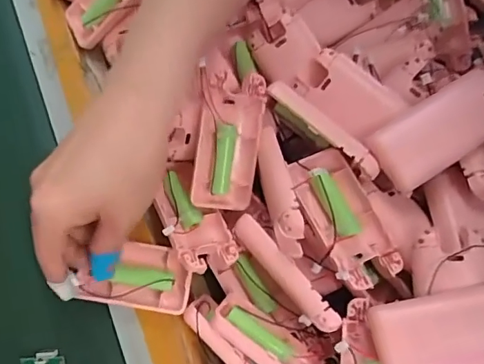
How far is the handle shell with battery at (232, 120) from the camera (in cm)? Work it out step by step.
Edges: (220, 49), (207, 208)
Real size ≈ 11.2 cm
Apparent size = √((220 - 207)² + (208 - 49)²) = 160 px
Focal length ≈ 480 px
Depth = focal length × real size / apparent size = 480 × 11.2 / 160 = 33.6 cm
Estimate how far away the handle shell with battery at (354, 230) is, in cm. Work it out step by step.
Edges: (322, 150), (401, 293)
Real size ≈ 11.1 cm
Apparent size = √((401 - 322)² + (293 - 150)²) = 163 px
Depth = focal length × real size / apparent size = 480 × 11.1 / 163 = 32.7 cm
